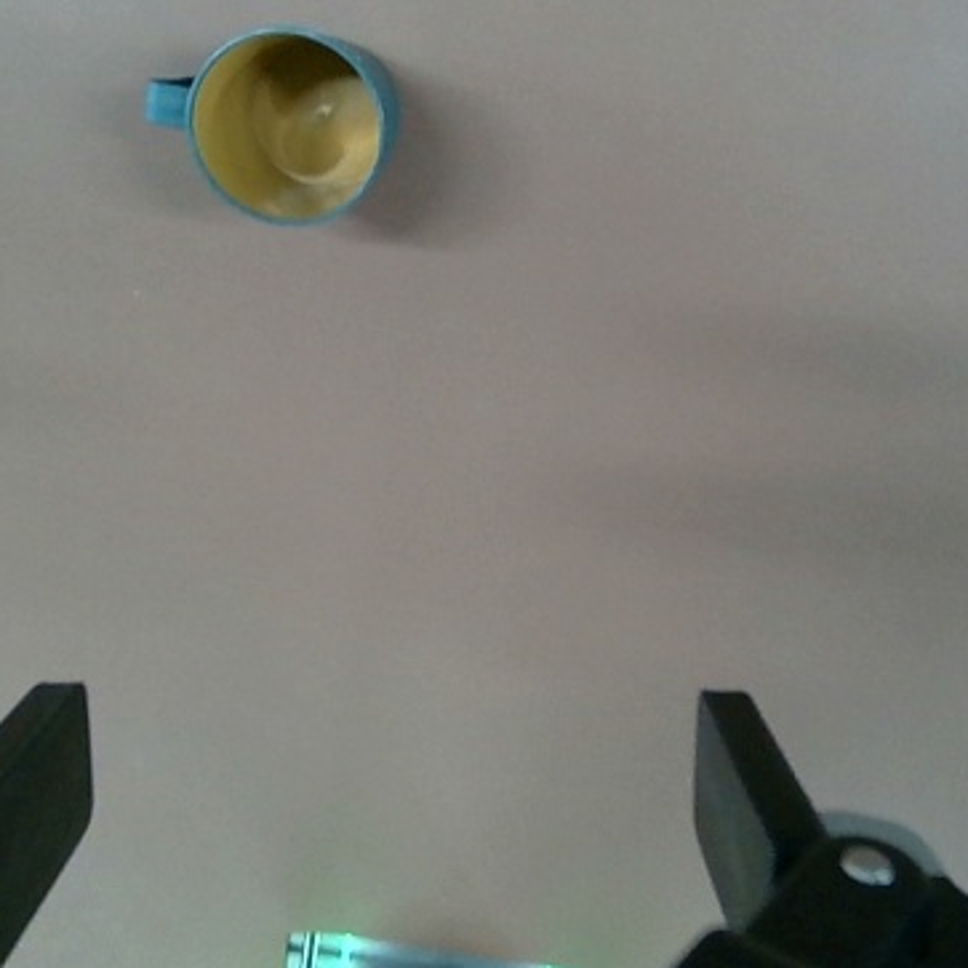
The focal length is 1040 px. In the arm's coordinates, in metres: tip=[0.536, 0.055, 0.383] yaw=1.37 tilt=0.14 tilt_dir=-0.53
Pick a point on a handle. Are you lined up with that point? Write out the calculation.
Handle: pixel (172, 94)
Spot straight below the gripper: (474, 271)
Error right in the image ~ -0.127 m
Error up in the image ~ 0.092 m
Image right, in the arm's axes = (cos(yaw), sin(yaw)) = (cos(1.37), sin(1.37)) = (0.199, 0.980)
Image up, in the arm's axes = (-sin(yaw), cos(yaw)) = (-0.980, 0.199)
Move = error right * image right + error up * image up = -0.127 * (0.199, 0.980) + 0.092 * (-0.980, 0.199) = (-0.115, -0.106) m
Goal = tip + move = (0.536, 0.055) + (-0.115, -0.106) = (0.421, -0.051) m
Length of the move = sqrt((-0.115)**2 + (-0.106)**2) = 0.156 m
Lined up (within 0.02 m)? 0.156 >= 0.02, so no
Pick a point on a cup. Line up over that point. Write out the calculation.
Cup: pixel (289, 113)
Spot straight below the gripper: (474, 271)
Error right in the image ~ -0.093 m
Error up in the image ~ 0.081 m
Image right, in the arm's axes = (cos(yaw), sin(yaw)) = (cos(1.37), sin(1.37)) = (0.199, 0.980)
Image up, in the arm's axes = (-sin(yaw), cos(yaw)) = (-0.980, 0.199)
Move = error right * image right + error up * image up = -0.093 * (0.199, 0.980) + 0.081 * (-0.980, 0.199) = (-0.098, -0.075) m
Goal = tip + move = (0.536, 0.055) + (-0.098, -0.075) = (0.438, -0.020) m
Length of the move = sqrt((-0.098)**2 + (-0.075)**2) = 0.123 m
Already lined up (within 0.02 m)? 0.123 >= 0.02, so no
